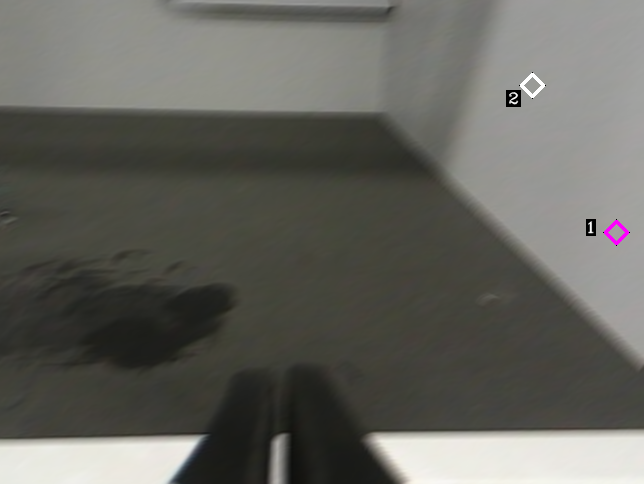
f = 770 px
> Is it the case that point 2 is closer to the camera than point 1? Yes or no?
no
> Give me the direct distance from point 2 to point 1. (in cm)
14.8
